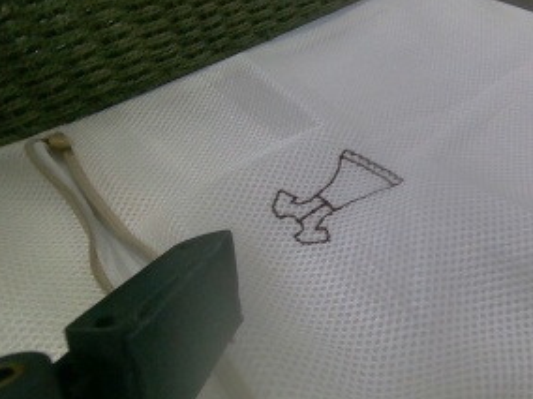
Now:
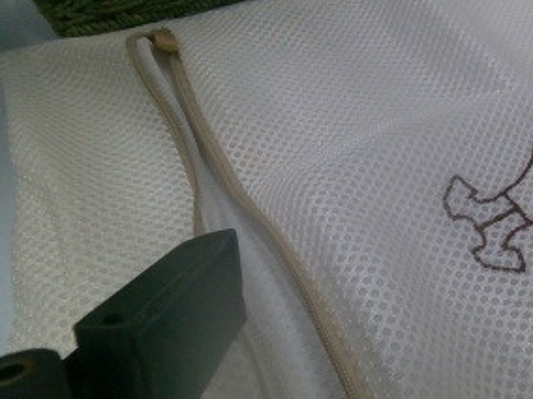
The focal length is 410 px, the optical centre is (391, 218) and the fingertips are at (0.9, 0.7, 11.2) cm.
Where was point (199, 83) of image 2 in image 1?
[89, 165]
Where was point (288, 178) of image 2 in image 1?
[161, 217]
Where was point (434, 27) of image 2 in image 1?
[266, 93]
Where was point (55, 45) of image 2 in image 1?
out of view
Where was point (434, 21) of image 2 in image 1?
[266, 89]
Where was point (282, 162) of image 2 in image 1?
[156, 207]
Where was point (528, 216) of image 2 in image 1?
[333, 206]
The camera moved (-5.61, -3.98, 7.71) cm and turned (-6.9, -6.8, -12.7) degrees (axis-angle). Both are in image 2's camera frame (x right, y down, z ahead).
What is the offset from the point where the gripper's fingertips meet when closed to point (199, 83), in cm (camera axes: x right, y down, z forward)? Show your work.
Match in image 1: (89, 165)
Lens distortion: small, but there's too little parallax to triangulate reliably
Depth ≈ 20.3 cm
Right of the camera = (x − centre x) × depth ÷ focal length = (199 − 391) × 20.3 ÷ 410 = -9.5 cm
Down from the camera = (y − centre y) × depth ÷ focal length = (83 − 218) × 20.3 ÷ 410 = -6.7 cm
Offset = (right, down, depth) − fingertips = (-9.5, -6.7, 20.3) − (0.9, 0.7, 11.2) = (-10.4, -7.4, 9.1) cm
Between the fingers? no
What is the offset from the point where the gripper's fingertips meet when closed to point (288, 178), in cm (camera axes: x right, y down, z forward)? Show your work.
Match in image 1: (161, 217)
Lens distortion: small
With the camera's turn undone = (161, 217) rotated by (6.9, 6.8, 12.7) degrees = (229, 126)
Disparity in x = 229 − 288 = -59 px
Pixels from centre = 229 − 391 = -162 px
Depth = (focal length × move right − pixels from centre × move ahead) ÷ disparity = (410 × (-5.61) − (-162) × 7.71) ÷ (-59) = (-2300.1 − (-1249.02)) ÷ (-59) = -1051.08 ÷ (-59) = 17.8 cm
Right of the camera = (x − centre x) × depth ÷ focal length = (288 − 391) × 17.8 ÷ 410 = -4.5 cm
Down from the camera = (y − centre y) × depth ÷ focal length = (178 − 218) × 17.8 ÷ 410 = -1.7 cm
Offset = (right, down, depth) − fingertips = (-4.5, -1.7, 17.8) − (0.9, 0.7, 11.2) = (-5.4, -2.4, 6.6) cm
Between the fingers? no
